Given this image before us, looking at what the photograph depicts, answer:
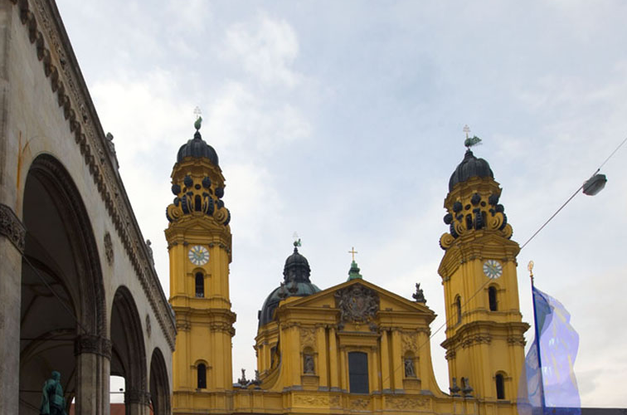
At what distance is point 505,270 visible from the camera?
2446 inches

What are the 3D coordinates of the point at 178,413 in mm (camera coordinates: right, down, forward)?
(-8376, 12825, 53637)

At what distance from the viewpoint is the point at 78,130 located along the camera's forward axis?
1934 centimetres

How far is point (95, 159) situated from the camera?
2126 centimetres

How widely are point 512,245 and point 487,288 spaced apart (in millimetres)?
3721

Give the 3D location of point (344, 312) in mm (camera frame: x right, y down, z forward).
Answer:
(2110, 7163, 59553)

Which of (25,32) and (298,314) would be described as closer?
(25,32)

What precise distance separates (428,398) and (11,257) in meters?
47.7

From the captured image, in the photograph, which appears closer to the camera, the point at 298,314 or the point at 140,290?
the point at 140,290

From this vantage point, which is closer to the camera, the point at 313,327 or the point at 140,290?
the point at 140,290

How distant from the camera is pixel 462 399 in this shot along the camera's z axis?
5876 cm

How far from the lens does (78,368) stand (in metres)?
20.8

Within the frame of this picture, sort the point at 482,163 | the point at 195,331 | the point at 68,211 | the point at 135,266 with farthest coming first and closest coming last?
1. the point at 482,163
2. the point at 195,331
3. the point at 135,266
4. the point at 68,211

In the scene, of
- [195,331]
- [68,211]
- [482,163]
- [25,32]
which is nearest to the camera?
[25,32]

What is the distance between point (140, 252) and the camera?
29626 mm

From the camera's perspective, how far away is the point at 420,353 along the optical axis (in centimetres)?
5959

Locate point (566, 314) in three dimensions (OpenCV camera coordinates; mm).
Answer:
(7898, 3335, 27668)

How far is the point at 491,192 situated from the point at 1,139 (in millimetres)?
54272

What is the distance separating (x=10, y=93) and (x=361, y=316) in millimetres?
47662

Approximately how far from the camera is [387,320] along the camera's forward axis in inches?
2347

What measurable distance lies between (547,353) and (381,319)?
104ft

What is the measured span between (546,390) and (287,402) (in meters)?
30.4

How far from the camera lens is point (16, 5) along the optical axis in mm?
14217
